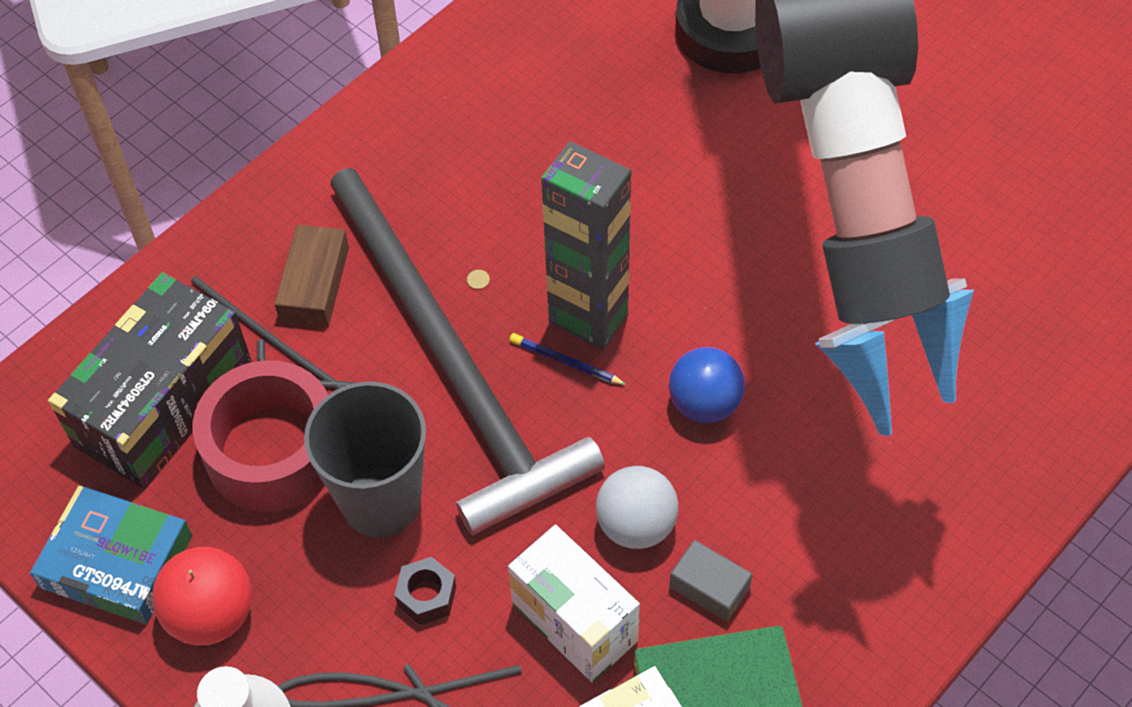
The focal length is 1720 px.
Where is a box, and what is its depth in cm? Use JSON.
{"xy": [149, 379], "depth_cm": 124.9}
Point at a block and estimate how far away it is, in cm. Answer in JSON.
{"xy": [710, 580], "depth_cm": 121.0}
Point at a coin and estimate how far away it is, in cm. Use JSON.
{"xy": [478, 279], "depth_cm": 137.4}
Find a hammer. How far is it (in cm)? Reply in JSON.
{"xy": [465, 378], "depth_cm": 129.9}
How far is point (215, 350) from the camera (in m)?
1.279
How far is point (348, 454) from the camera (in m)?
1.256
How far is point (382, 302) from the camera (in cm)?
136.7
